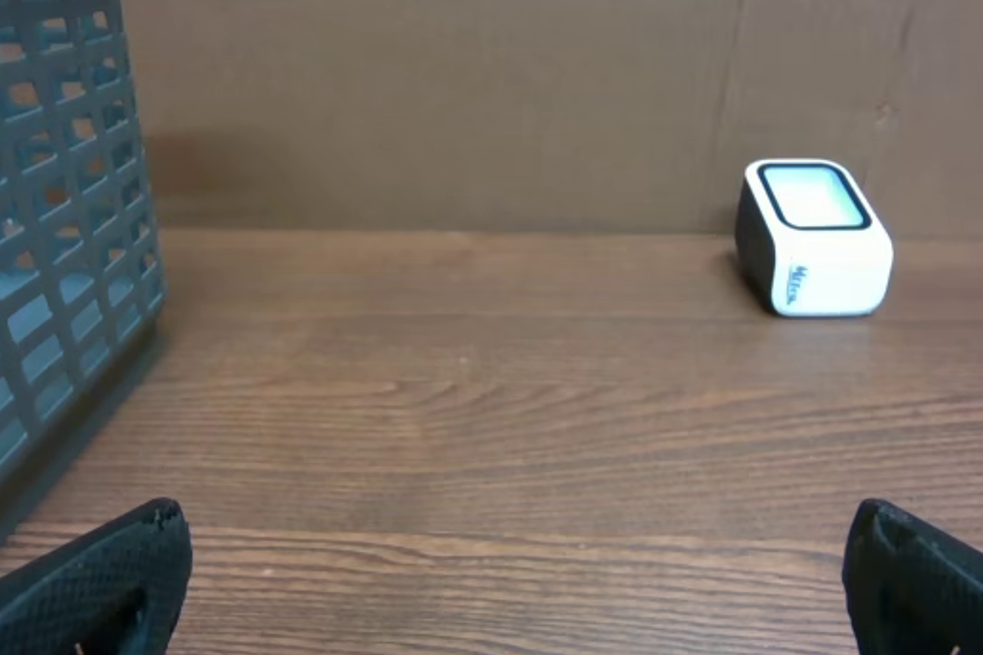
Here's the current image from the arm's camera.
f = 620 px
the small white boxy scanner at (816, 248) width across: 11.4 cm
